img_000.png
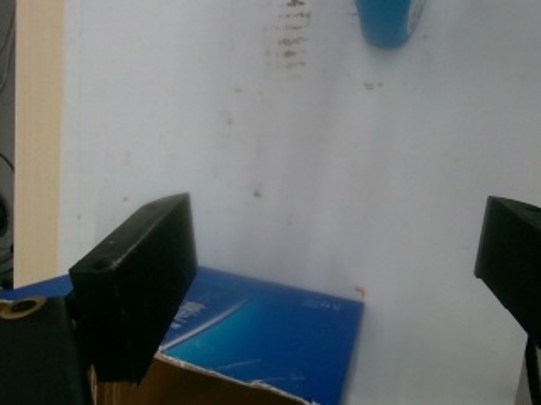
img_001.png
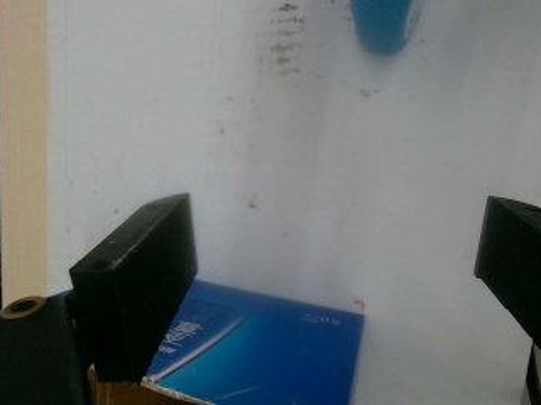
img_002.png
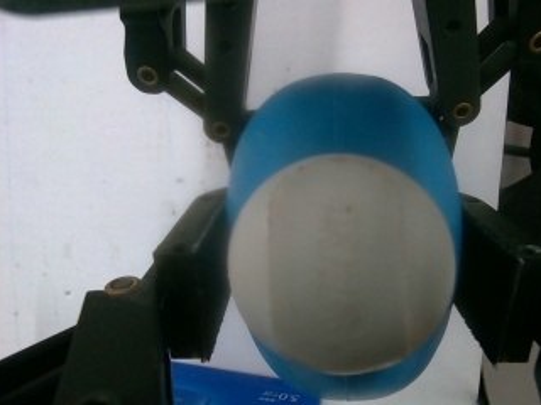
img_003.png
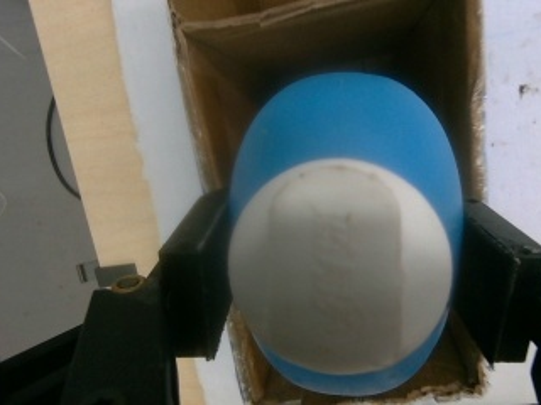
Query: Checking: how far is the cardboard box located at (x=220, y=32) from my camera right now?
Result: about 129 millimetres
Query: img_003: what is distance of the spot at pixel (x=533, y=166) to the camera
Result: about 255 millimetres
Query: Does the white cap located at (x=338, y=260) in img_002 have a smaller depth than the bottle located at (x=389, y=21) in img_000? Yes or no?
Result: yes
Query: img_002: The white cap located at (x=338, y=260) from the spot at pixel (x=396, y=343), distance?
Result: about 18 millimetres
